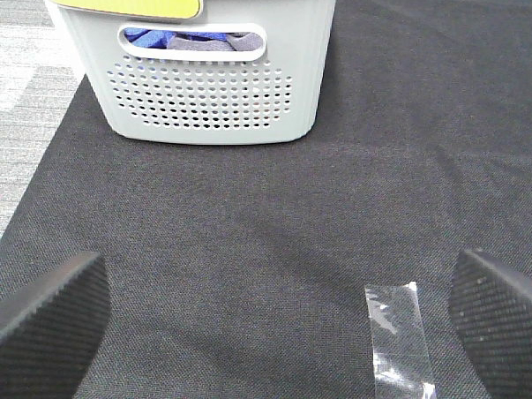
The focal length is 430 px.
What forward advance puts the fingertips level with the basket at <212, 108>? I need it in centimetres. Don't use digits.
Thirty-one centimetres
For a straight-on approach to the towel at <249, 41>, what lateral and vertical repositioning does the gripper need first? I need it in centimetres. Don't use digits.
Left two centimetres / up four centimetres
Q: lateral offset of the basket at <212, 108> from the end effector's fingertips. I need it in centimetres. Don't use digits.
Left six centimetres
